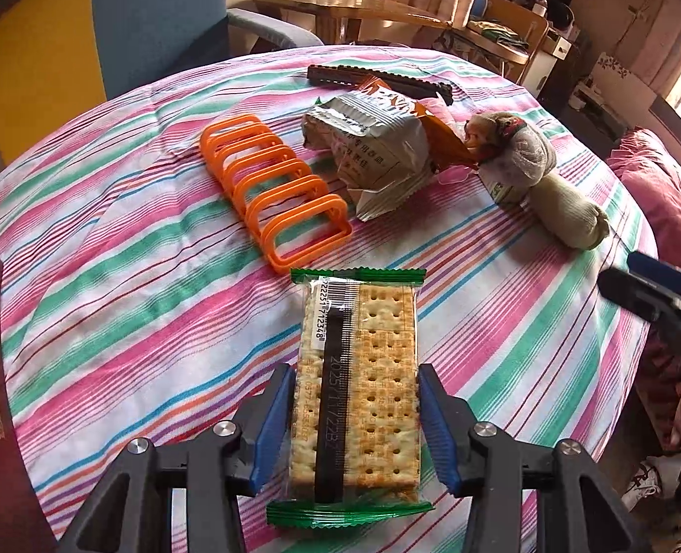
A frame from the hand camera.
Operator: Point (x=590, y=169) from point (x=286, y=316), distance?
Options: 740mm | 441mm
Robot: 441mm
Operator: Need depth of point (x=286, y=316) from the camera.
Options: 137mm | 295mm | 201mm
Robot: 137mm
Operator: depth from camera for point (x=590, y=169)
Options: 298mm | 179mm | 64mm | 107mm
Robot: 298mm
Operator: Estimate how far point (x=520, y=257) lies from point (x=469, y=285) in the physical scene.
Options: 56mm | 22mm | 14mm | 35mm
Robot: 56mm
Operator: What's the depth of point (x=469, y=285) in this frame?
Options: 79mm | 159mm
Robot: 159mm
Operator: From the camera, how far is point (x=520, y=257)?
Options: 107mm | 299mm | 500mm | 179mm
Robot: 179mm
